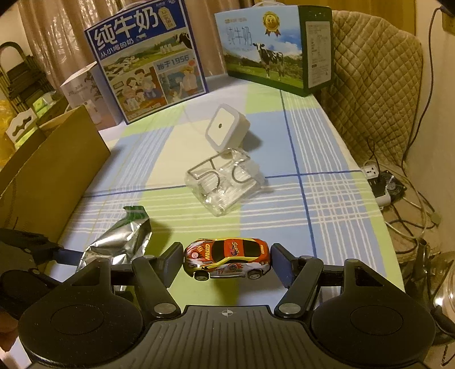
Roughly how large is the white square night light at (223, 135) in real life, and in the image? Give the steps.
True span ≈ 6.6 cm
Opposite edges: (215, 151), (237, 110)
Apparent span = √((237 − 215)² + (151 − 110)²) = 47 px
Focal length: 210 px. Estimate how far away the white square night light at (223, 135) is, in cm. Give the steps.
Distance from the camera = focal length × true span ÷ apparent span = 210 × 6.6 ÷ 47 = 29.5 cm
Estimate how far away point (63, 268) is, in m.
0.231
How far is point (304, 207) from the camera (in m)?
0.229
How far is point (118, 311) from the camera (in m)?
0.051
